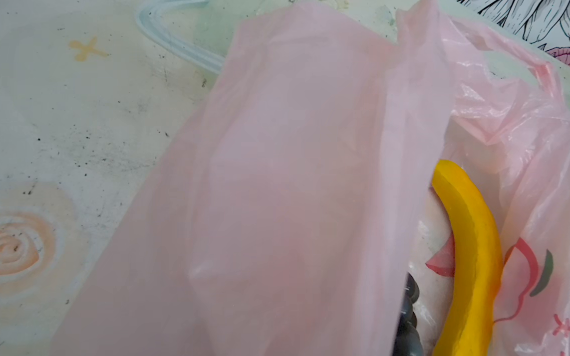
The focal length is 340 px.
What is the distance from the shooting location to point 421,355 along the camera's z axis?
194mm

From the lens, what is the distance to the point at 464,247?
9.93 inches

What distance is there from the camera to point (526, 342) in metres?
0.189

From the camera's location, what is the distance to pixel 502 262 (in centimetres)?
24.0

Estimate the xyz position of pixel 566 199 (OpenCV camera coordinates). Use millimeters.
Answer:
(197, 14, 213)

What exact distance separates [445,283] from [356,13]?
287mm

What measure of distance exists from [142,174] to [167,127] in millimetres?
37

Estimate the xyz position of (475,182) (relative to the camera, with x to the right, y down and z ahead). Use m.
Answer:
(0.165, 0.003, 0.272)

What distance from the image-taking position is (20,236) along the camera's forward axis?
194mm

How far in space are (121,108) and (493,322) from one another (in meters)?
0.287

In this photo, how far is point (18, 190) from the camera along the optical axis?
0.203 meters

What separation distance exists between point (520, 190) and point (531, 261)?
53 mm

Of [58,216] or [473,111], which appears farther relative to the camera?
[473,111]

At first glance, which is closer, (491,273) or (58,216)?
(58,216)

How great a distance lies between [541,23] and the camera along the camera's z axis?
1.559 feet

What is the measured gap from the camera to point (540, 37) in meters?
0.493

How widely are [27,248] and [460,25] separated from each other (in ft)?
0.937

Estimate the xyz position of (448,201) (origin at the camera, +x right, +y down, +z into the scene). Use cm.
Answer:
(14.0, 1.8, 27.2)

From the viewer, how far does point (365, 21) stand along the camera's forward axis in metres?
0.373

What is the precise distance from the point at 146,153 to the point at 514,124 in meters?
0.258
